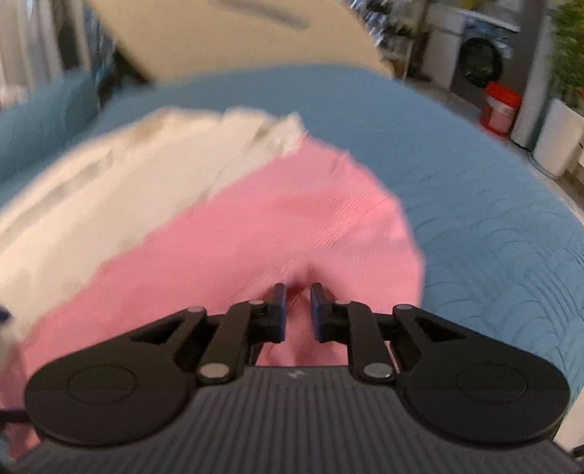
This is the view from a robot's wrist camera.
dist the surface at <348, 210> to the surface at <61, 182> = 38 cm
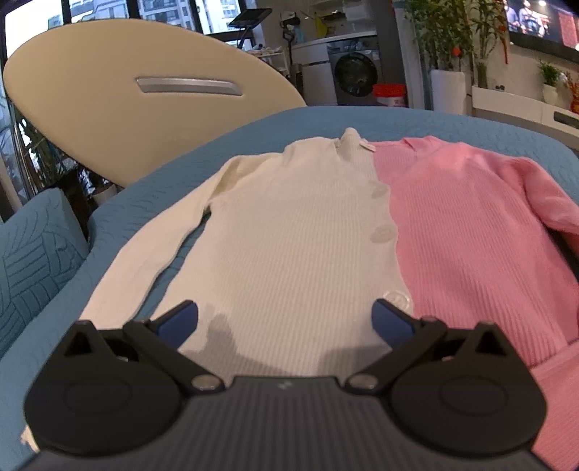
dist the surface at <184, 285> to the surface at <128, 39> = 87 cm
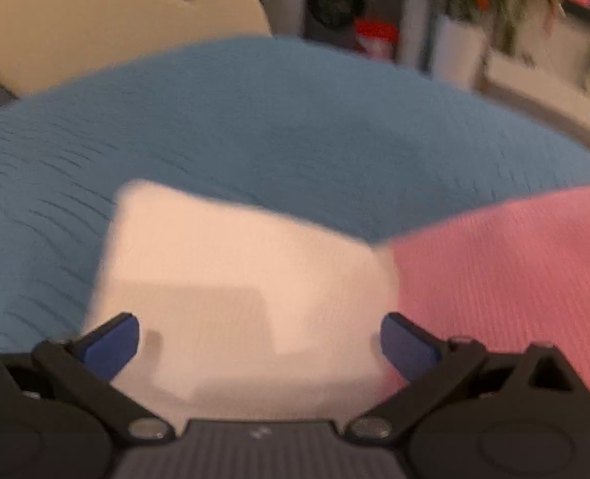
dist the surface at <20, 236> to the surface at <40, 277> = 6 cm
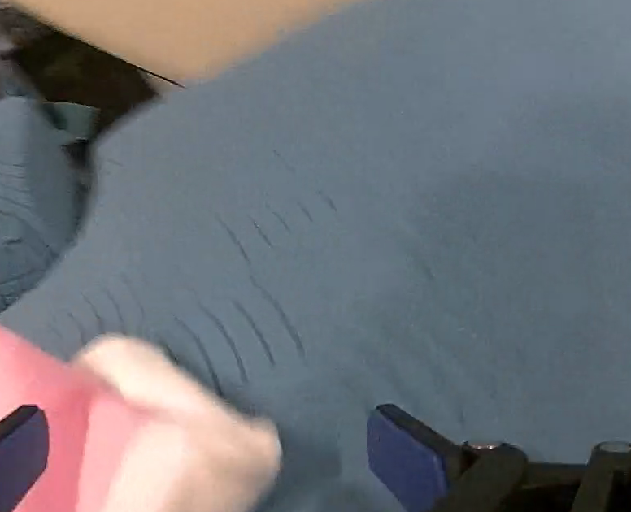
dist the surface at <160, 323> to the surface at <235, 372> = 9 cm
